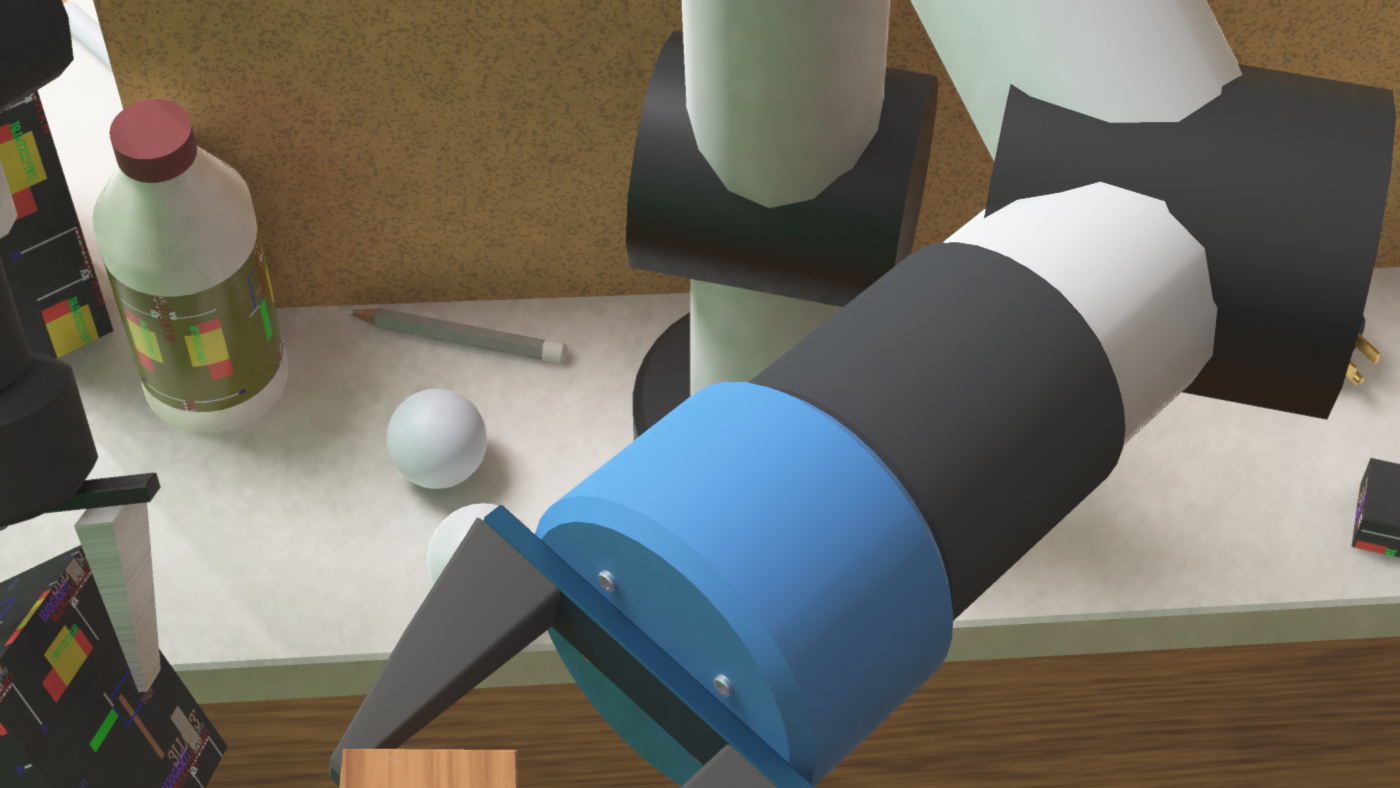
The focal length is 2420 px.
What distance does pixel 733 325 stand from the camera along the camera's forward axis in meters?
0.876

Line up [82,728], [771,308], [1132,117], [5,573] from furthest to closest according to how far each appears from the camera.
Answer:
[5,573]
[771,308]
[82,728]
[1132,117]

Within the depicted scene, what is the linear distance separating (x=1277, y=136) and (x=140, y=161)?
1.482ft

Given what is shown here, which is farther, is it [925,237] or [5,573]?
[925,237]

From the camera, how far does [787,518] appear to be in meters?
0.500

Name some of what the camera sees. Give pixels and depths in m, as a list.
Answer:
- bottle (188, 274): 0.908 m

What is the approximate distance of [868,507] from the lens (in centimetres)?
50.8

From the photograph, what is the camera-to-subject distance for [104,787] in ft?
2.515

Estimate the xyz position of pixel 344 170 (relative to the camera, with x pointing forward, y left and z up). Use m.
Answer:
(0.960, 0.141, 0.089)

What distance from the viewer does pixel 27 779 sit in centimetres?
74.1

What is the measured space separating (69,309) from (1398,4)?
54.2 centimetres

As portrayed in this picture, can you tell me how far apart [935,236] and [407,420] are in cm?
23.5

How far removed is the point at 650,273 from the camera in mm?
1021

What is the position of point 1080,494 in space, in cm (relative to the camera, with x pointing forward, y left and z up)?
(56.5, -8.9, -2.3)

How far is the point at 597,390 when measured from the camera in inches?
39.46

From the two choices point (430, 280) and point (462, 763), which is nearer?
point (462, 763)

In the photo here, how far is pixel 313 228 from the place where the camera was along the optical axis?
98.8 cm

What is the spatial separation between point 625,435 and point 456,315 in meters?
0.096
